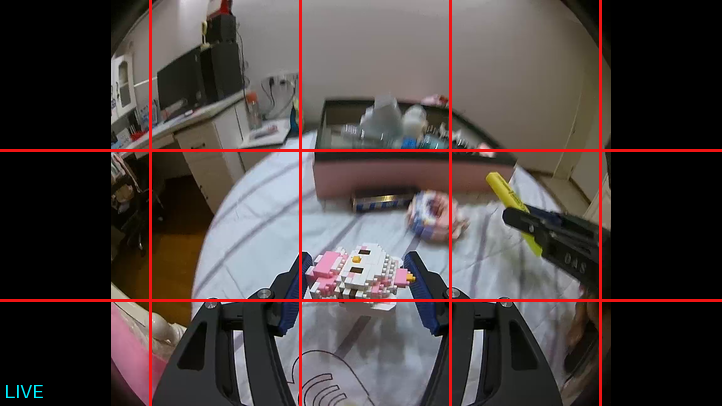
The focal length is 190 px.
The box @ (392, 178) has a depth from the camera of 20.2 centimeters.
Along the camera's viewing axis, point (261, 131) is 102.8 centimeters out.
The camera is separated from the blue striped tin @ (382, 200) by 19.7 centimeters.
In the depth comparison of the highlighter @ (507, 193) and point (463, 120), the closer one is the highlighter @ (507, 193).
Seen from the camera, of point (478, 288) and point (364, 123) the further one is point (364, 123).
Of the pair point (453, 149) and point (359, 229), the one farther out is point (453, 149).
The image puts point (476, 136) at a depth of 28.6 centimeters.
